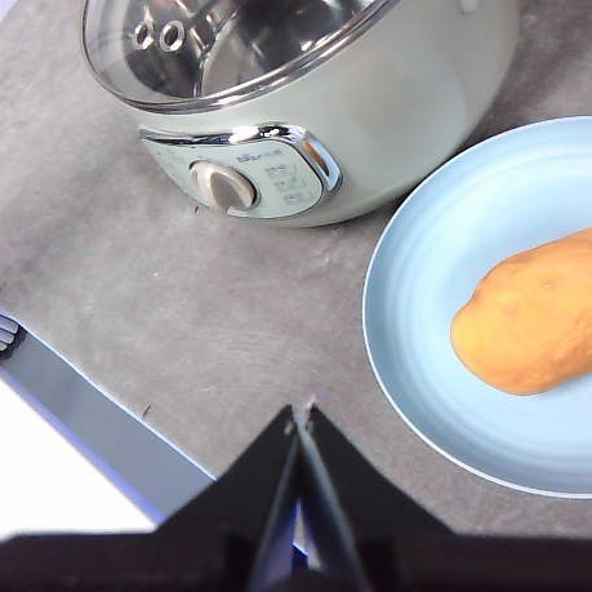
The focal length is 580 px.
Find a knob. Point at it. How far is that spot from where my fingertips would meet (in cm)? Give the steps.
Where the fingertips would meet: at (300, 420), depth ≈ 13.4 cm
Knob: at (222, 187), depth ≈ 32.4 cm
Ahead = object depth - fingertip depth = 32.4 - 13.4 = 19.0 cm
Right of the fingertips ≈ -4.3 cm
Down from the fingertips ≈ -9.3 cm
Distance = √(ahead² + right² + down²) = √(19.0² + (-4.3)² + (-9.3)²) = 21.6 cm
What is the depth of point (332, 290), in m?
0.37
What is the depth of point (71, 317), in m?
0.47
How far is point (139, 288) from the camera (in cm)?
44.9
